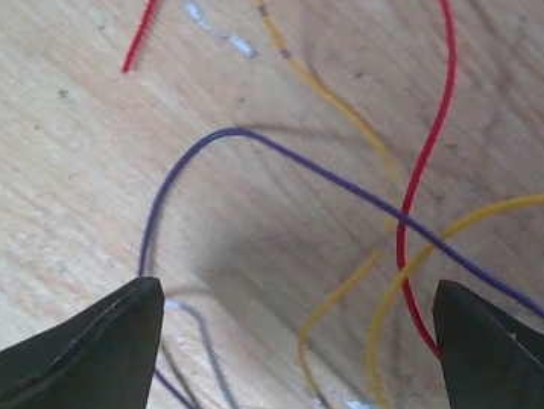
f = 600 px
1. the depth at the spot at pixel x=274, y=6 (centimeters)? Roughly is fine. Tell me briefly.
The range from the camera to the spot at pixel x=274, y=6 is 16 centimeters.
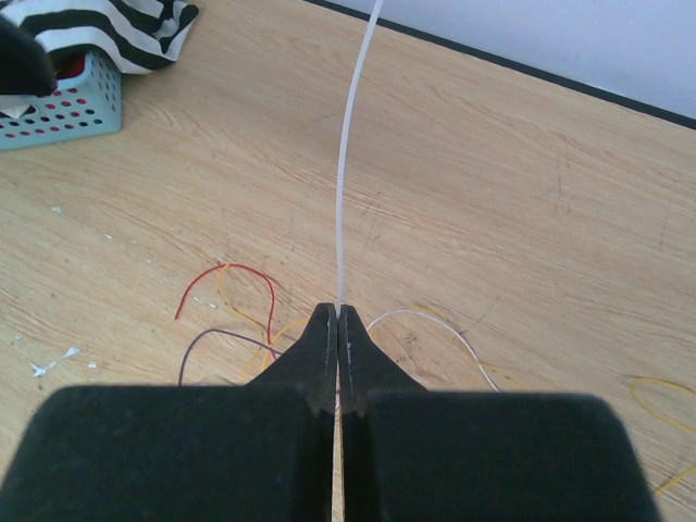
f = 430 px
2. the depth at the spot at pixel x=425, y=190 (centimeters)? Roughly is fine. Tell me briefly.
The range from the camera to the spot at pixel x=425, y=190 is 43 centimeters.
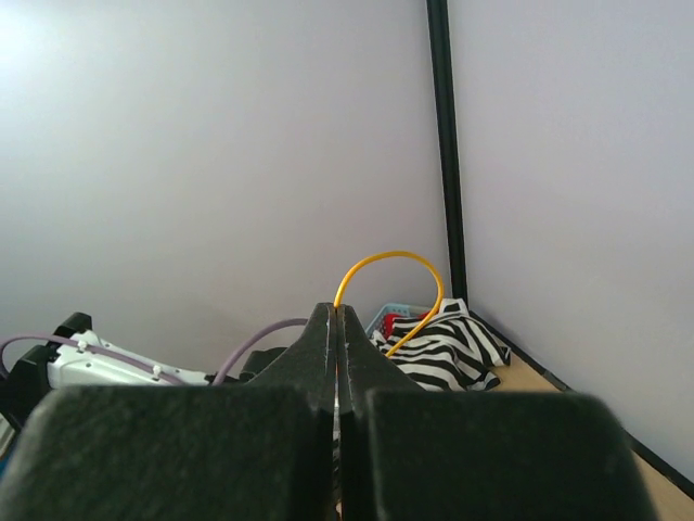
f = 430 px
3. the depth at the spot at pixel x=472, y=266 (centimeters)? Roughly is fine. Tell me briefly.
The range from the camera to the spot at pixel x=472, y=266 is 110 centimeters.
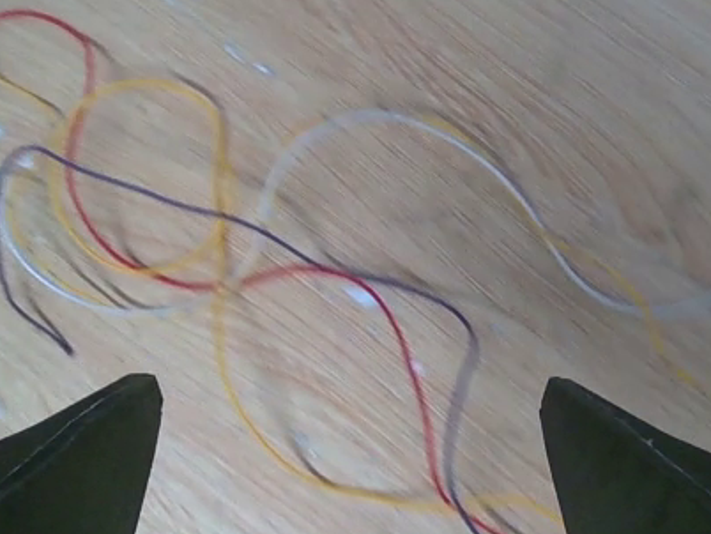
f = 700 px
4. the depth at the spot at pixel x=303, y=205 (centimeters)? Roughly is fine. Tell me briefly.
The range from the camera to the spot at pixel x=303, y=205 is 29 centimeters.
